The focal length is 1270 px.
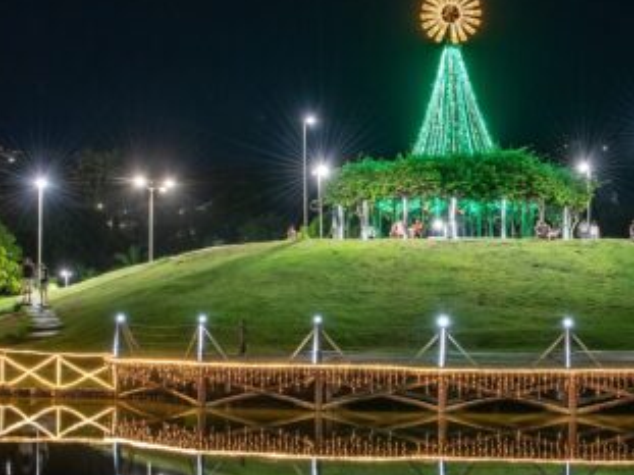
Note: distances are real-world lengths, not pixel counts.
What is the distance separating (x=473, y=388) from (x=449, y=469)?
9.95 metres

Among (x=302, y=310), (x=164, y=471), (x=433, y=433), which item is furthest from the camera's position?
(x=302, y=310)

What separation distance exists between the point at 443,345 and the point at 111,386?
12384 mm

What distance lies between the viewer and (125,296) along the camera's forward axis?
58540mm

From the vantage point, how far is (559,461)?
104ft

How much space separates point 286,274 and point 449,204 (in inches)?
566

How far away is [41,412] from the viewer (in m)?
41.5

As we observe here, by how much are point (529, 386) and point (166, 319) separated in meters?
19.2

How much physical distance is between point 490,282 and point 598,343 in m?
8.69

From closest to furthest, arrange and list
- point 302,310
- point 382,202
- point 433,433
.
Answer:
point 433,433, point 302,310, point 382,202

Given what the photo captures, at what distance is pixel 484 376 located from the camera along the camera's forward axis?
38637 millimetres

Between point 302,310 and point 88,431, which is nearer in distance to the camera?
point 88,431

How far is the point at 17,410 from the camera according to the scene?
42.0m

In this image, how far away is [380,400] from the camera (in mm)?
41115

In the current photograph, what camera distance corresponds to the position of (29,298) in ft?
202

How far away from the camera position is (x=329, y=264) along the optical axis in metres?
59.3

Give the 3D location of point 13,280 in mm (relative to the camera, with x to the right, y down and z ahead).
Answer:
(-16816, 2439, 72744)

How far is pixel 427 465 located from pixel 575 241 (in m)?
34.3

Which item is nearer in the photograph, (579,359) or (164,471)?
(164,471)

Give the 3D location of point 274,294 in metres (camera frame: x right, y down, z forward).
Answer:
(-1.80, 2.48, 55.16)

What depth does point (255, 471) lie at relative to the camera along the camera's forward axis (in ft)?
102

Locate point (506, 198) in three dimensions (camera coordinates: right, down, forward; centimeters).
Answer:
(991, -201, 6591)

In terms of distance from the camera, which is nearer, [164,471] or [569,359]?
[164,471]
